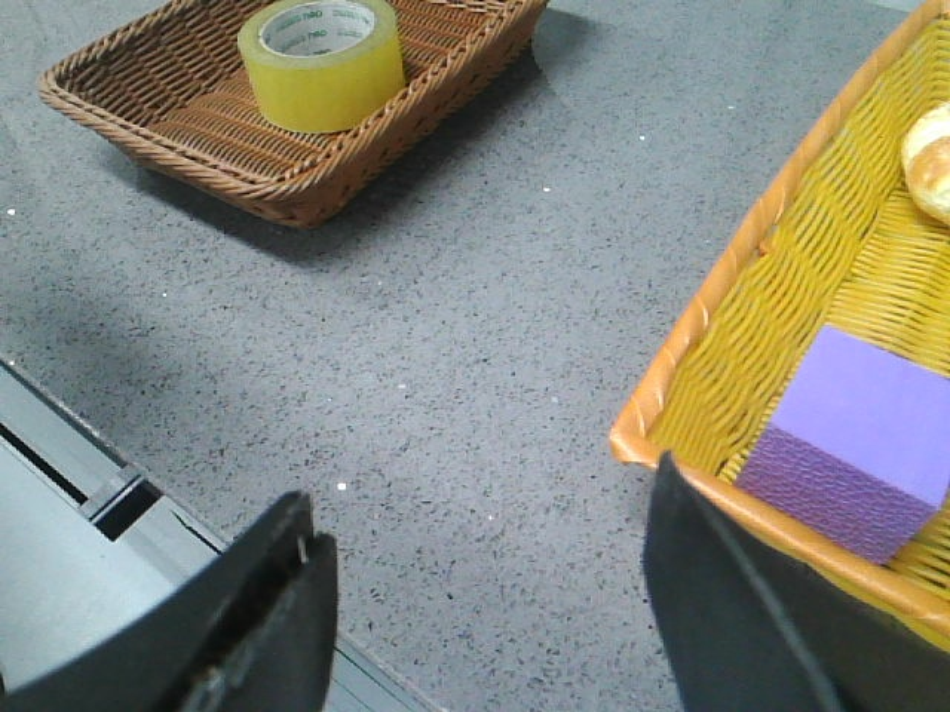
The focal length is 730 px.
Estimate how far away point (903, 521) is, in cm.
25.6
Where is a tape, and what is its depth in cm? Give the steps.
Pixel: (321, 58)
Edge pixels: (245, 66), (401, 66)
Apparent size = 401 − 245 = 156 px
Actual size ≈ 10.5 cm
Distance from the camera = focal length × actual size ÷ apparent size = 730 × 10.5 ÷ 156 = 49.1 cm
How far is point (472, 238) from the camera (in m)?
0.46
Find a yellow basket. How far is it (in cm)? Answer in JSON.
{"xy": [836, 248], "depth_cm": 39.8}
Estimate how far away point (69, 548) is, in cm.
114.2
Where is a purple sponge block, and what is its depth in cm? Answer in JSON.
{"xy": [849, 456], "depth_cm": 25.9}
